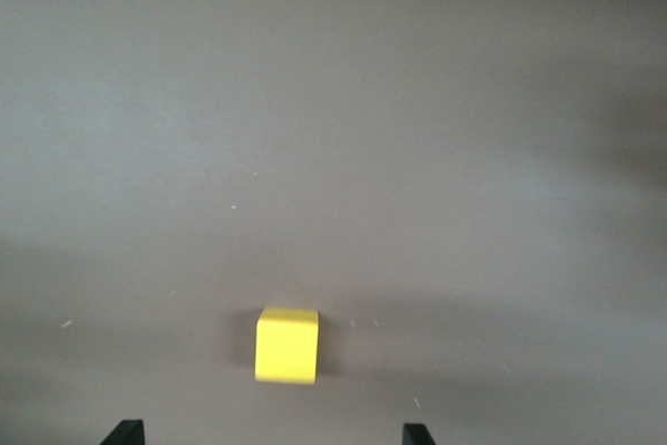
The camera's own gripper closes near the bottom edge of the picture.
Within 0.02 m, is the end effector aimed at the yellow block seen at <287, 332>?
Answer:
yes
How far to go forward till I'm level with the yellow block seen at <287, 332>?
Answer:
That'd be 0.188 m.
